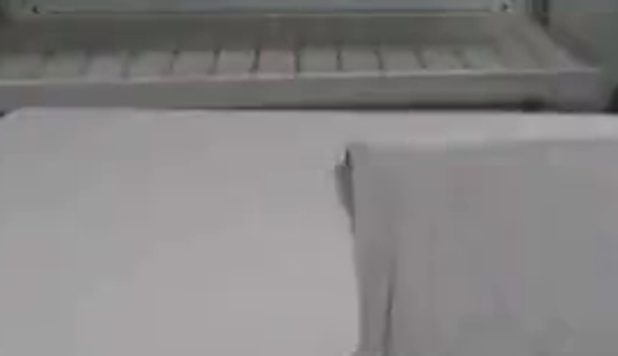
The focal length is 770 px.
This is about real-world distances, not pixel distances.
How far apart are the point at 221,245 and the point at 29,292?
0.110 m

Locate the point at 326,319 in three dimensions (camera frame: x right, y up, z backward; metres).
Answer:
(0.010, -0.075, -0.403)

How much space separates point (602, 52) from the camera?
1076 millimetres

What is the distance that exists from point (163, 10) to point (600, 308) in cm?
113.2

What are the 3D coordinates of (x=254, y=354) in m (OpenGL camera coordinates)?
(-0.026, -0.087, -0.375)

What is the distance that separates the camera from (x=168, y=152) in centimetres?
62.2

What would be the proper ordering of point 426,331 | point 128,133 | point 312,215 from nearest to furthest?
point 426,331 < point 312,215 < point 128,133

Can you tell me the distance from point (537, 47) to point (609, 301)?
0.875 m

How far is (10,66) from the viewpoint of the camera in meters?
1.117

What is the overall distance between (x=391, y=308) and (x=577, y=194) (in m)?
0.182

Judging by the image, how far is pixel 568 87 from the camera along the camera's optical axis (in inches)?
40.88

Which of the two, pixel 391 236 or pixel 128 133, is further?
pixel 128 133

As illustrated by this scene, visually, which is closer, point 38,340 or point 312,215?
point 38,340

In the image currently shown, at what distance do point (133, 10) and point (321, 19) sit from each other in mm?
316

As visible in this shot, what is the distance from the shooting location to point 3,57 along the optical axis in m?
1.157

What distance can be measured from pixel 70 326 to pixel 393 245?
0.594ft

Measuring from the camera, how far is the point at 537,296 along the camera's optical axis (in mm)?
385

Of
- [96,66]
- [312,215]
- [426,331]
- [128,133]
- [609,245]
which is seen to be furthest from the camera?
[96,66]

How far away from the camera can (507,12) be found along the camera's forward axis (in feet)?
4.478

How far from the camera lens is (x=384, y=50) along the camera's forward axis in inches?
46.06

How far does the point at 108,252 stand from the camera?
18.77 inches

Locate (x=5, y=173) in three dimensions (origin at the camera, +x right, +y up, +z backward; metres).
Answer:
(-0.214, 0.001, -0.585)
